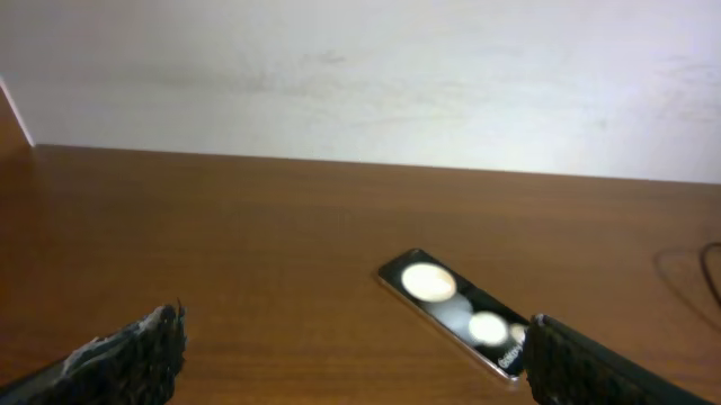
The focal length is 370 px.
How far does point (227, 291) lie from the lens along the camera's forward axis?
14.52 inches

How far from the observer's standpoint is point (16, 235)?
0.423m

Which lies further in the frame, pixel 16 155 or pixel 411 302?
pixel 16 155

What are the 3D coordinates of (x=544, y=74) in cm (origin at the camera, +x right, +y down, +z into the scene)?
(28.3, -19.8, 56.1)

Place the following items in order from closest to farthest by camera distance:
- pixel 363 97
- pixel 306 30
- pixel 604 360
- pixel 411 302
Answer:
1. pixel 604 360
2. pixel 411 302
3. pixel 306 30
4. pixel 363 97

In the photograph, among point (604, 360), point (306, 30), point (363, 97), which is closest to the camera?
point (604, 360)

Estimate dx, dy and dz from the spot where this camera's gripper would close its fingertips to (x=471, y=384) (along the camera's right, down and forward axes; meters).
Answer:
(0.091, 0.115, 0.203)

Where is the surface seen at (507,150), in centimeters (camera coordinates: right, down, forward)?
(25.2, -9.1, 62.8)

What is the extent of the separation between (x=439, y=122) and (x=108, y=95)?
1.766 ft

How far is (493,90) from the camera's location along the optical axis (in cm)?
57.5

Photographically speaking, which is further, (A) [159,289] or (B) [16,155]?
(B) [16,155]

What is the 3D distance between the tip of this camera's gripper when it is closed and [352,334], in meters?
0.253

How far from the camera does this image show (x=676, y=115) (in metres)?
0.593

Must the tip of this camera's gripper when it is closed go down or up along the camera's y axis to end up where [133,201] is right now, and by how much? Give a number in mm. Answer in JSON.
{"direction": "up", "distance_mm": 35}

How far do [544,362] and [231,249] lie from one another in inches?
15.33

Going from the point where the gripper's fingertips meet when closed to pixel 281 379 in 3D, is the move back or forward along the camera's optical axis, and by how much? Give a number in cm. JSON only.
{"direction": "forward", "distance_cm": 19.6}

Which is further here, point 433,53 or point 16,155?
point 16,155

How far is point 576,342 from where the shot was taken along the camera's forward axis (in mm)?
79

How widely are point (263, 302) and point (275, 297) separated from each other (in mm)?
13

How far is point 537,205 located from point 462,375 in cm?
34.1

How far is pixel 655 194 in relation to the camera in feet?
1.993

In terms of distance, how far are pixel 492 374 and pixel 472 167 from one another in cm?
40.6

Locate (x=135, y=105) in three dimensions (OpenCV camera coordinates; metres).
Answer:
(-0.368, -0.160, 0.592)

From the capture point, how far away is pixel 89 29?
535 mm

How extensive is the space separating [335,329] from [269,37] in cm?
42.8

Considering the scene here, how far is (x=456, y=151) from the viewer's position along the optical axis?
2.066 ft

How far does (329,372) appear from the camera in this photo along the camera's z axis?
30.0 centimetres
